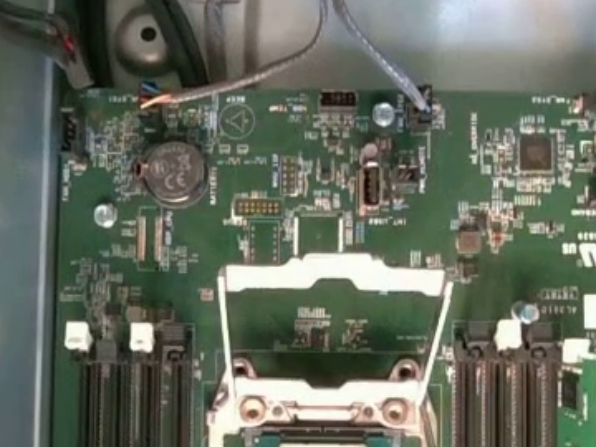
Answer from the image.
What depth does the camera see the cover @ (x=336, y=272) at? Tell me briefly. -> Close to 16.8 cm.
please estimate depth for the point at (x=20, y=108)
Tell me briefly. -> Roughly 20.1 cm.
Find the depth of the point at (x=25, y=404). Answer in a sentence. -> The camera is 20.1 cm from the point at (x=25, y=404).
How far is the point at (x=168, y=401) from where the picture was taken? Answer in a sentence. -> Its depth is about 21.4 cm.
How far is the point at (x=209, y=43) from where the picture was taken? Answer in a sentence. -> The camera is 24.6 cm from the point at (x=209, y=43).
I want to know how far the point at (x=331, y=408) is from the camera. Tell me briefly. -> Approximately 20.8 cm.
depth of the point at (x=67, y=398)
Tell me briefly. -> Estimated at 21.4 cm.
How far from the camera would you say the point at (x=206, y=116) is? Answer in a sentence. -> It's 22.7 cm away.
